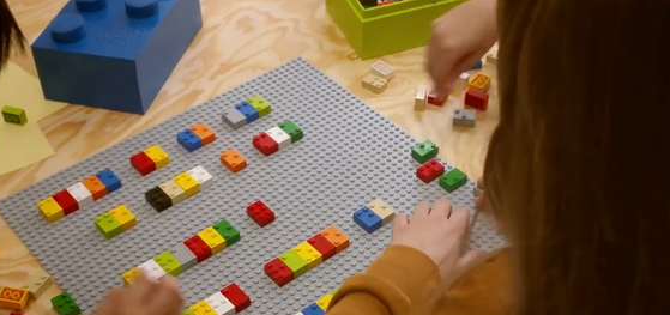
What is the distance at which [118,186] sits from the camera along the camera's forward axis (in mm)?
1023

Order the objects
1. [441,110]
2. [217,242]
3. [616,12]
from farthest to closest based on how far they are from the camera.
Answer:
1. [441,110]
2. [217,242]
3. [616,12]

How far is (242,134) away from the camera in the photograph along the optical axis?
1.09 metres

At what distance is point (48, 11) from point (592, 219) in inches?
40.7

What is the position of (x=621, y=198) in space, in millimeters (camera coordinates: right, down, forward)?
(158, 23, 457)

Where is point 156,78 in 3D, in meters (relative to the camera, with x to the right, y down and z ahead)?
(-0.24, -0.11, 1.16)

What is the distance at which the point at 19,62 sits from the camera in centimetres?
121

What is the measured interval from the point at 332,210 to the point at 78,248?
29cm

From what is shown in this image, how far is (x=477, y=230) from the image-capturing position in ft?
3.14

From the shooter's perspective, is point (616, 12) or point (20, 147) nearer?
point (616, 12)

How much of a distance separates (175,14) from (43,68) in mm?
191

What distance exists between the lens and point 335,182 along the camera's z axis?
102 centimetres

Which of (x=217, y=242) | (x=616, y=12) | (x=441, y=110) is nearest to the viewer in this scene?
(x=616, y=12)

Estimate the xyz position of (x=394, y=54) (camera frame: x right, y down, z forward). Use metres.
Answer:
(0.09, -0.15, 1.22)

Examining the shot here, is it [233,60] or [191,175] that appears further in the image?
[233,60]

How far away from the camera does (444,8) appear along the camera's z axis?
1.19 metres

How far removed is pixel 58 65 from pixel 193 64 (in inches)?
7.5

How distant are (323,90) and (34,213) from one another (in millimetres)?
408

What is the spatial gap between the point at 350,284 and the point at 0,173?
0.50m

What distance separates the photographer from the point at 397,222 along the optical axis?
95 cm

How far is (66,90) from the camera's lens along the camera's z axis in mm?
1135

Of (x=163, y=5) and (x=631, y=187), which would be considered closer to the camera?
(x=631, y=187)

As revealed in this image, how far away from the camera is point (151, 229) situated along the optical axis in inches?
38.2
